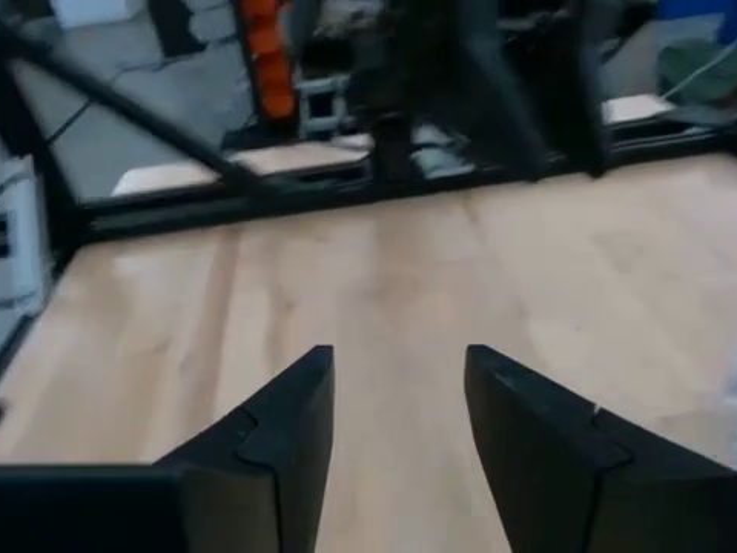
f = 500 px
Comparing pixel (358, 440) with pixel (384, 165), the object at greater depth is pixel (384, 165).
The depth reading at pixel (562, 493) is 7 cm.
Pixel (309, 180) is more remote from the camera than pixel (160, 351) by 16 cm.
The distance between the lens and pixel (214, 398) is 35 cm.
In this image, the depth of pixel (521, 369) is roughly 9 cm.
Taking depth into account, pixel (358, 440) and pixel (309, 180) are 33 cm apart.
